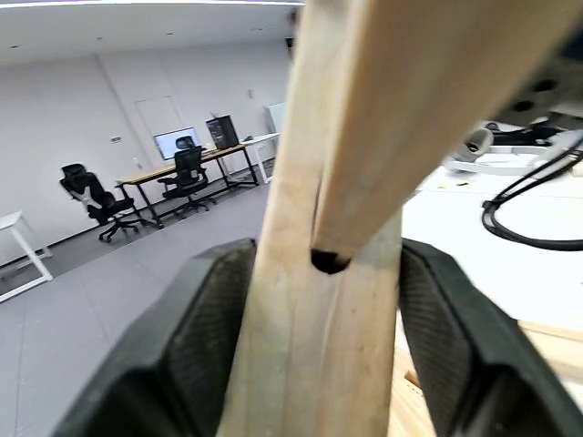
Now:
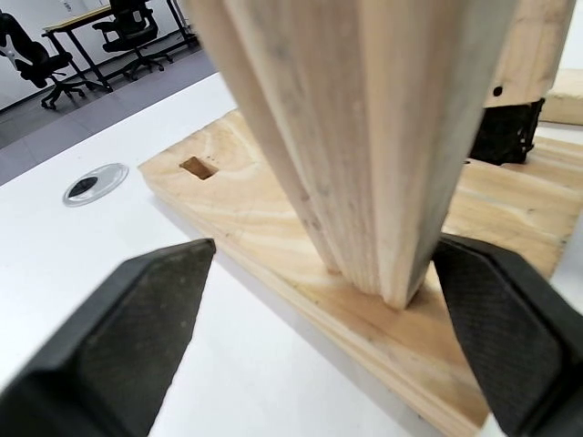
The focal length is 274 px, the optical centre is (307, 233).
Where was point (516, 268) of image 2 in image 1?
on the gripper
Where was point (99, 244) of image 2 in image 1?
out of view
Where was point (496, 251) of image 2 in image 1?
on the gripper
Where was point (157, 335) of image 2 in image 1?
on the gripper
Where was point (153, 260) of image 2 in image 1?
on the gripper
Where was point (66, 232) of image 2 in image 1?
out of view
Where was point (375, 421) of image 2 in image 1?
out of view
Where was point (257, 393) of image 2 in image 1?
out of view
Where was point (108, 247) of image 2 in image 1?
out of view
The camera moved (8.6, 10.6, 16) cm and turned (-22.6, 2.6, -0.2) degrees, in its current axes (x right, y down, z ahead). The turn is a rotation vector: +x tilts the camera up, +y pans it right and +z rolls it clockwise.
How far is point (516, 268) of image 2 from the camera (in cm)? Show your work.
In image 1: it moves with the camera, so can't triangulate
Depth ≈ 6.2 cm
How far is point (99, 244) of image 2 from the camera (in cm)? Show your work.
In image 1: out of view, so can't triangulate
Depth ≈ 20.9 cm
